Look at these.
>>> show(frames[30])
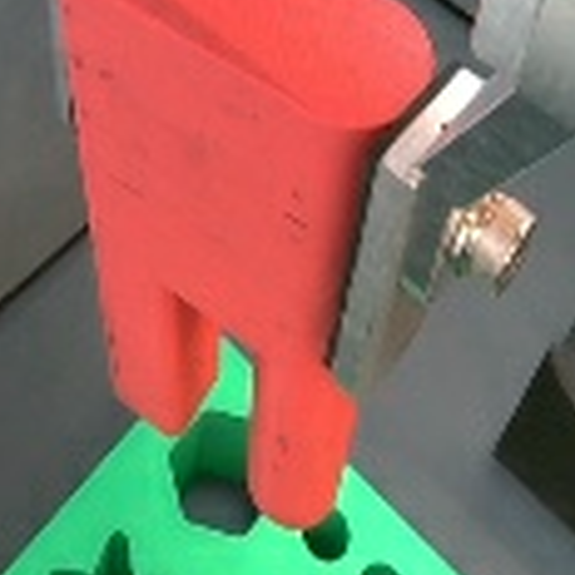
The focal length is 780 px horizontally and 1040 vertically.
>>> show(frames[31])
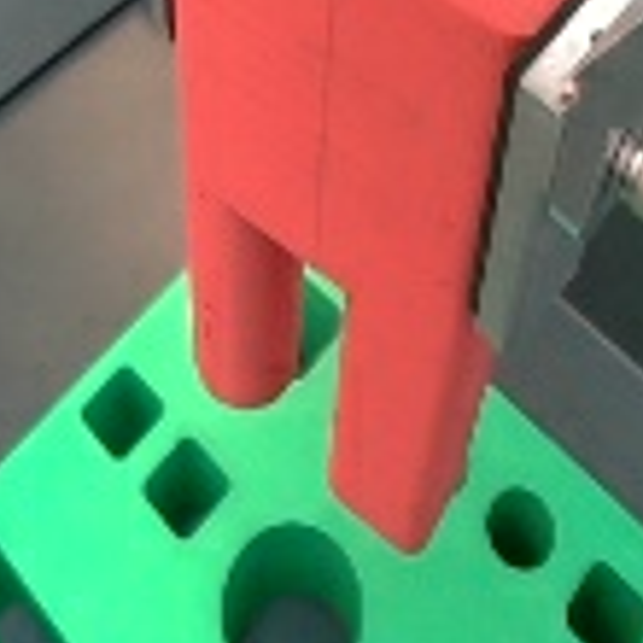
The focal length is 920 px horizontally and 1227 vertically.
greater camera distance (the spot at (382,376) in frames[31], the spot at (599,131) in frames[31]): The spot at (382,376) in frames[31]
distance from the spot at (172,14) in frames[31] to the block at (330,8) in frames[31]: 0.040 m
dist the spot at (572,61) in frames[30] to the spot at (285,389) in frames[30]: 0.081 m
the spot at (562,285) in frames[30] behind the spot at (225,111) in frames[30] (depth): 0.400 m
